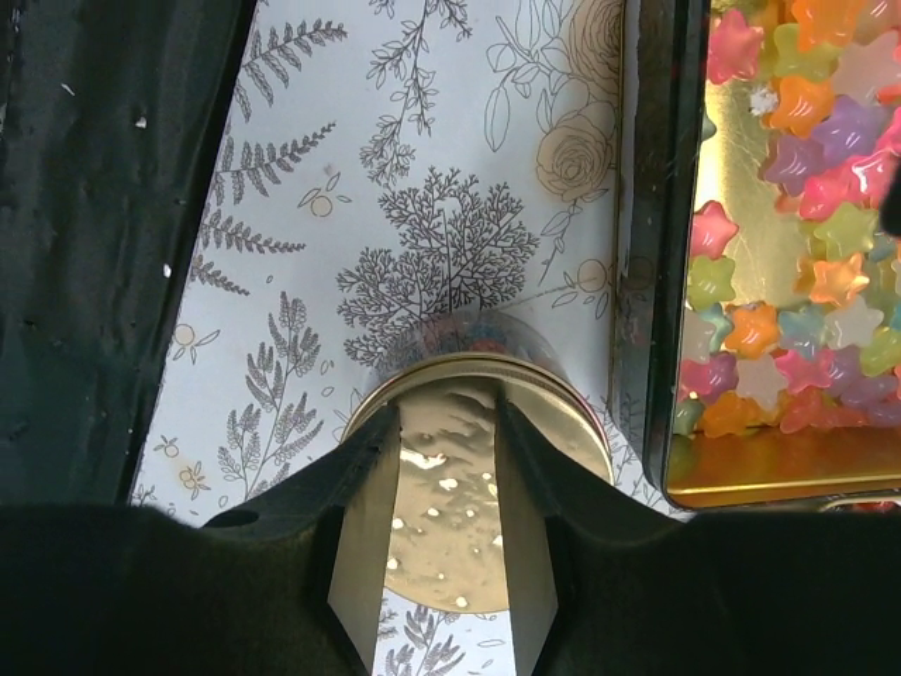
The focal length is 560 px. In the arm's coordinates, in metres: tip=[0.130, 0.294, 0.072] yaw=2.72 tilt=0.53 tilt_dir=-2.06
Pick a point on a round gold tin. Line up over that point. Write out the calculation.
Round gold tin: at (445, 549)
Going straight down, the gripper lands at: (445, 413)
Gap right in the picture ≈ -0.001 m
Gap up in the picture ≈ -0.045 m
Picture right, in the arm's axes = (cos(yaw), sin(yaw)) = (cos(2.72), sin(2.72)) = (-0.912, 0.409)
Picture up, in the arm's axes = (-sin(yaw), cos(yaw)) = (-0.409, -0.912)
Move = gap right × picture right + gap up × picture up = -0.001 × (-0.912, 0.409) + (-0.045) × (-0.409, -0.912) = (0.019, 0.041) m
New position = tip + move = (0.130, 0.294) + (0.019, 0.041) = (0.149, 0.335) m
Distance to move = √(0.019² + 0.041²) = 0.045 m
Lined up before the move (within 0.02 m)? 0.045 ≥ 0.02, so no
